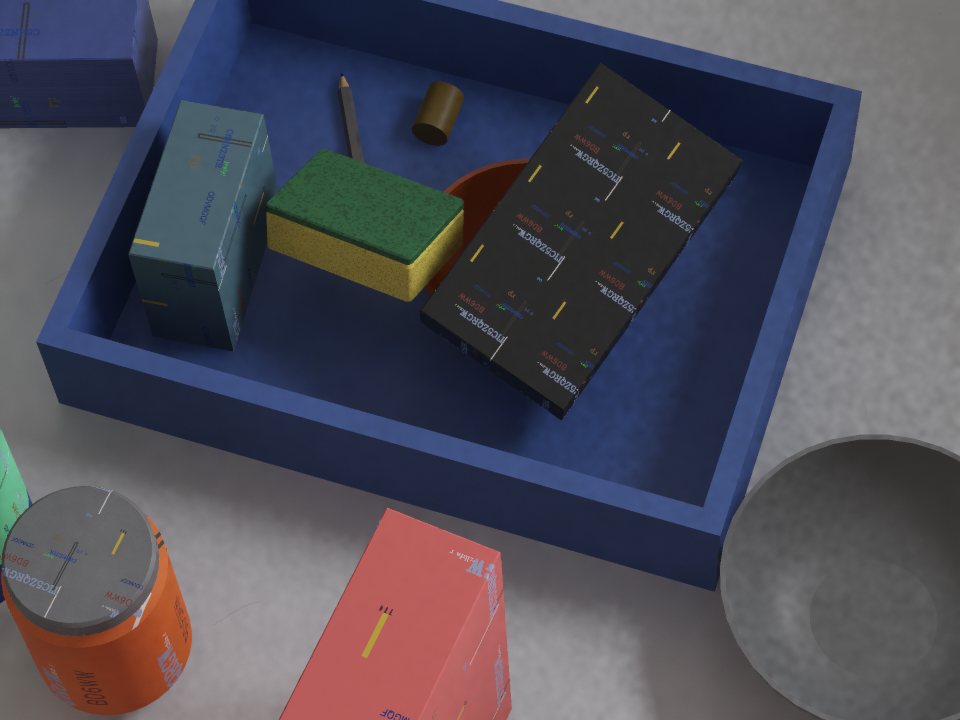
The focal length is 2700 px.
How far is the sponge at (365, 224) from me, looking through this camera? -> The distance between the lens and the sponge at (365, 224) is 5ft.
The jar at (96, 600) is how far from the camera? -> Measured from the camera, the jar at (96, 600) is 5ft away.
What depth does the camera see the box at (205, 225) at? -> The distance between the lens and the box at (205, 225) is 5ft.
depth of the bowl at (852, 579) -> The z-distance from the camera to the bowl at (852, 579) is 5ft.
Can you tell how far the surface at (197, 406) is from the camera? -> The depth of the surface at (197, 406) is 5ft.
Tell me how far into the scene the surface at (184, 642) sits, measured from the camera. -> Relative to the camera, the surface at (184, 642) sits at a depth of 5ft.
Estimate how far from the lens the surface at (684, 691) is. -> The surface at (684, 691) is at a depth of 5ft.
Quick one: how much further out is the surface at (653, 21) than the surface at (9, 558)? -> The range offset of the surface at (653, 21) beyond the surface at (9, 558) is 1ft.
